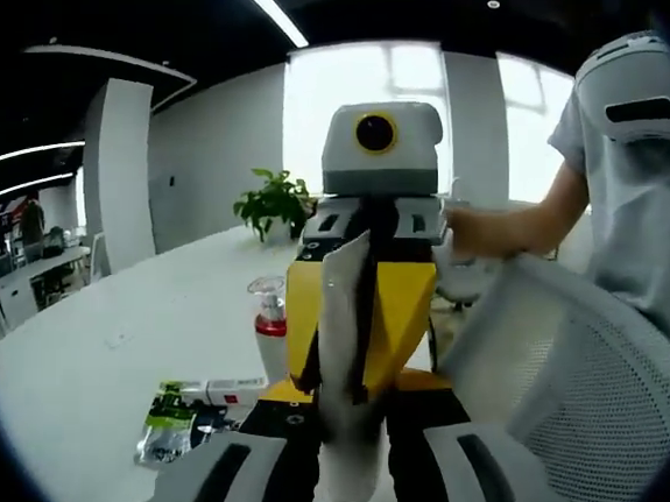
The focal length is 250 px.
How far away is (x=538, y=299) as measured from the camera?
18.1 cm

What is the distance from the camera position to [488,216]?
0.247m

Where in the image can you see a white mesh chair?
(586, 395)

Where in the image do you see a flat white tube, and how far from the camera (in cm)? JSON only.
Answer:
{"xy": [347, 361], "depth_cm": 6.5}

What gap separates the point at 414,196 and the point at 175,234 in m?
3.707

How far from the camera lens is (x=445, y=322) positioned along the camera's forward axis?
4.809ft

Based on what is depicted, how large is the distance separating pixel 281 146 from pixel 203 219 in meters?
1.391

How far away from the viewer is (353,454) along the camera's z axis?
0.069 meters

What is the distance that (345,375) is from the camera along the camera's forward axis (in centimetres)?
6.5

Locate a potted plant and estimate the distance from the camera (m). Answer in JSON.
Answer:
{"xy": [273, 200], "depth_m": 1.044}

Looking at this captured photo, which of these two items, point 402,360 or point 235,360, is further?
point 235,360

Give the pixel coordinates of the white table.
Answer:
(108,338)

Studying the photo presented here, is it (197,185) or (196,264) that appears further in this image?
(197,185)

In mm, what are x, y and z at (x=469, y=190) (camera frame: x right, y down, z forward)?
(1348, -622, 2186)

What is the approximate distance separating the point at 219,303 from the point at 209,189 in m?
2.730

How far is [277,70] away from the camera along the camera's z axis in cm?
227.1

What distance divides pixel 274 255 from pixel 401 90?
2.271 meters

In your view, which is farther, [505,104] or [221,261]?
[505,104]

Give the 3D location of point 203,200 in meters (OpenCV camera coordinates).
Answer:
(-1.696, -0.646, 2.812)

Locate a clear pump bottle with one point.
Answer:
[269, 320]

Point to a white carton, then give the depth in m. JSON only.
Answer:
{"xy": [233, 390], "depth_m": 0.246}

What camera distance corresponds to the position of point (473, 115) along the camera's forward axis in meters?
1.967

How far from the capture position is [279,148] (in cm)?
251.6
